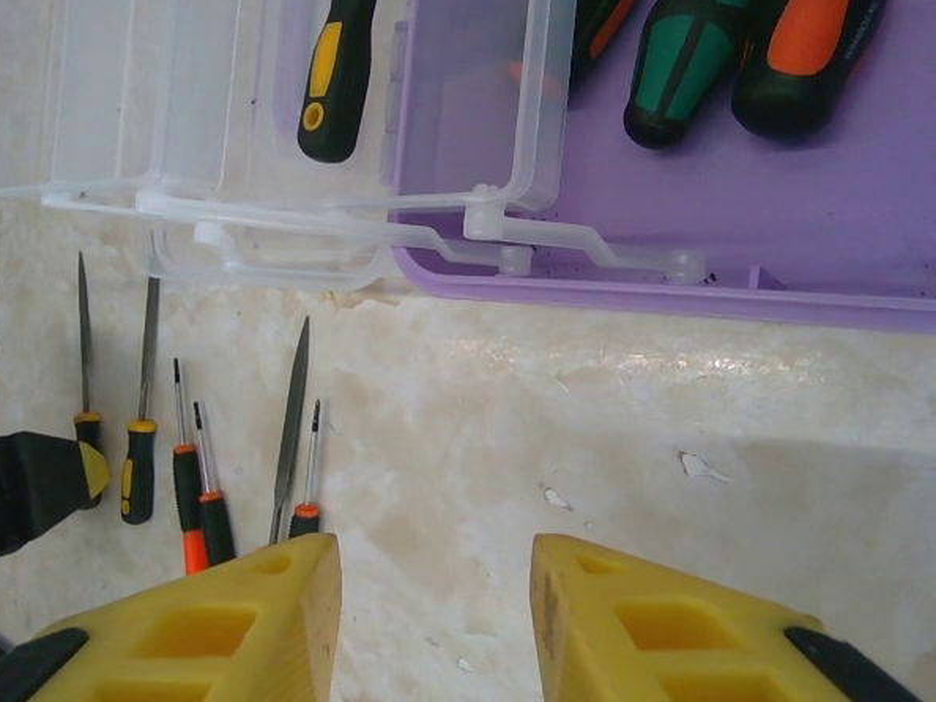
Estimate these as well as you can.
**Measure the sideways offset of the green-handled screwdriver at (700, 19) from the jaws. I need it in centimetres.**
Right 7.7 cm

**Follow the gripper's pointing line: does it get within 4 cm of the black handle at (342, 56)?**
No

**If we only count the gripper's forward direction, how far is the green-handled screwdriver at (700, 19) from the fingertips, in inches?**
5.0 in

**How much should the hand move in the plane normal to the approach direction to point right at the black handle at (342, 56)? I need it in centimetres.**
Left 2.6 cm, then up 6.6 cm

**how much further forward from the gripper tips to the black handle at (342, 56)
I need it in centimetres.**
12.5 cm

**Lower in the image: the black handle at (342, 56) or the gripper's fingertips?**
The gripper's fingertips

